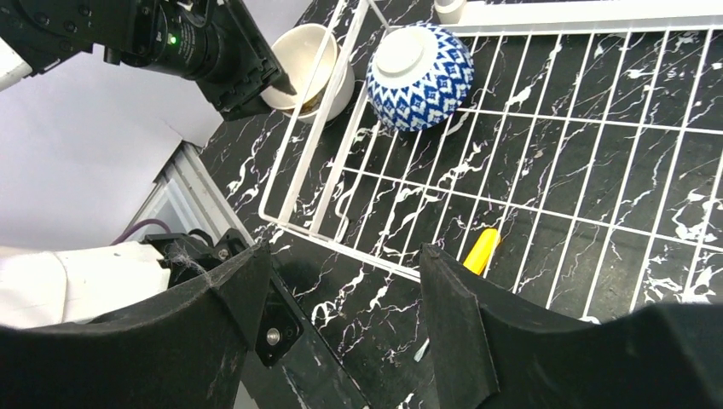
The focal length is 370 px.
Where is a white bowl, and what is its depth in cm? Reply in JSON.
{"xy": [294, 48], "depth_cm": 47.4}
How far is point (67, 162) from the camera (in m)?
0.553
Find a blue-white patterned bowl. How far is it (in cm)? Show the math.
Position in the image: (420, 72)
Edges: (389, 125), (446, 31)
Apparent span = √((446 - 389)² + (125 - 31)²) = 110 px
Real span ≈ 10.4 cm
Depth = focal length × real span / apparent span = 370 × 10.4 / 110 = 35.0 cm
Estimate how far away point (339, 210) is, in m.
0.461
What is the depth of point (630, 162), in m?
0.322
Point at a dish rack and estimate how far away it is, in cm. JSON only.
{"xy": [578, 17], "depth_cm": 34.8}
